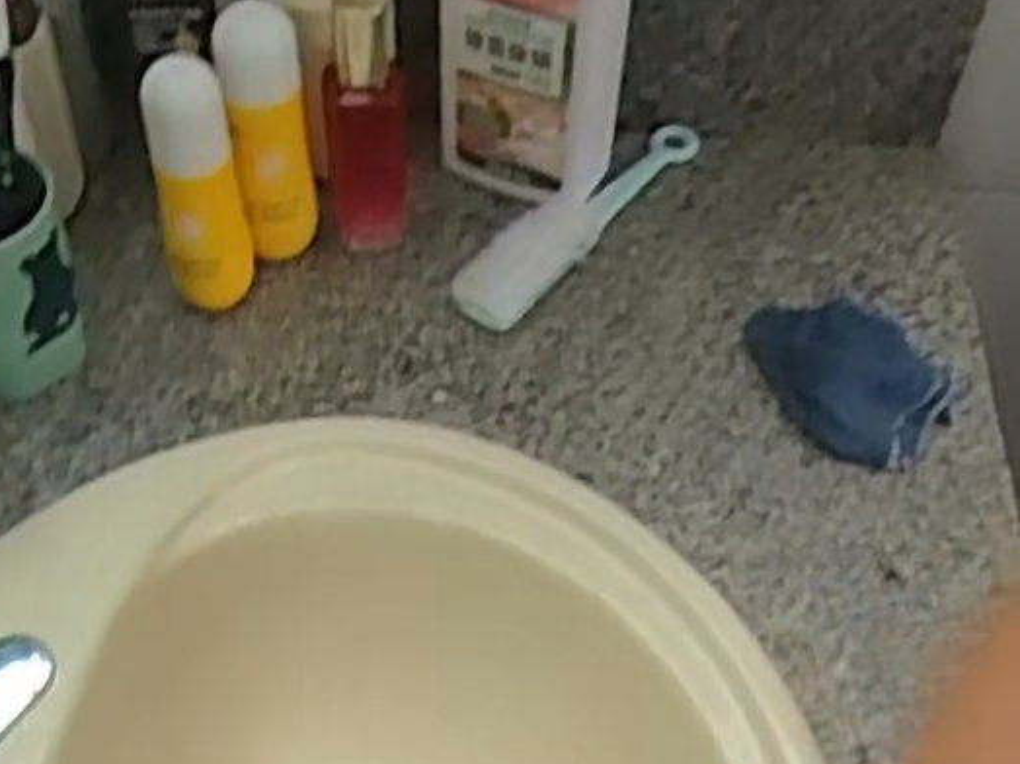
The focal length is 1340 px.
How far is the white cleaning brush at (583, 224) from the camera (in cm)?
79.2
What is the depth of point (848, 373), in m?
0.69
